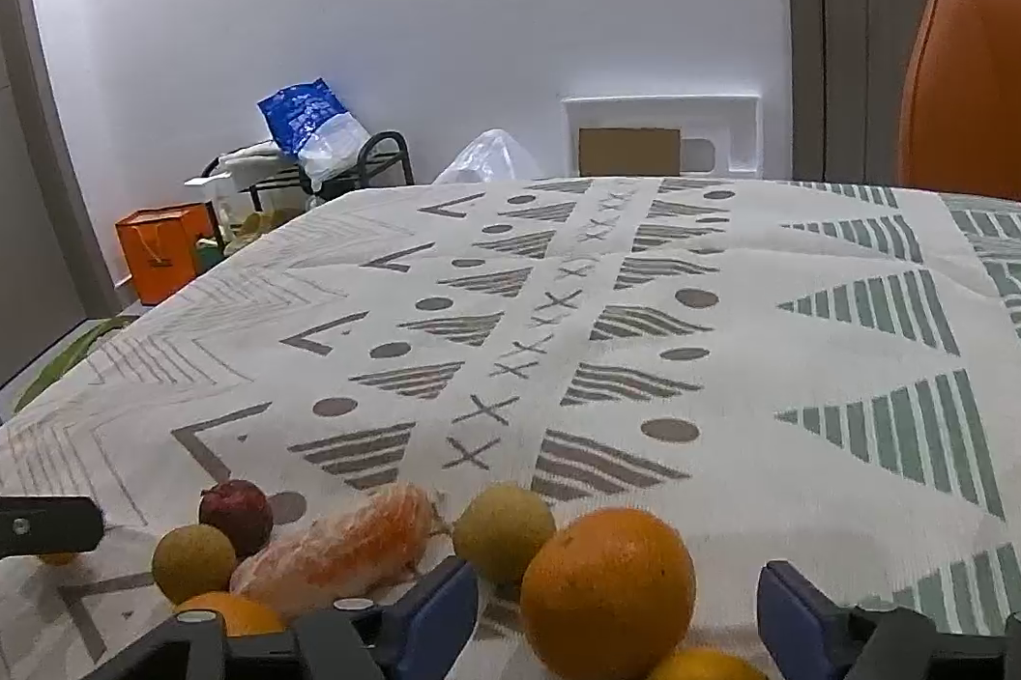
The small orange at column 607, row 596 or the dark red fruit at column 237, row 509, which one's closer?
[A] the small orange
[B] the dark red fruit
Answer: [A]
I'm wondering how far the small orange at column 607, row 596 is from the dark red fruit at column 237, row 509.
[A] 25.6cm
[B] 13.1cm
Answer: [B]
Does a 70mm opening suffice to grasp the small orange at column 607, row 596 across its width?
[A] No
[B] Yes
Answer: [B]
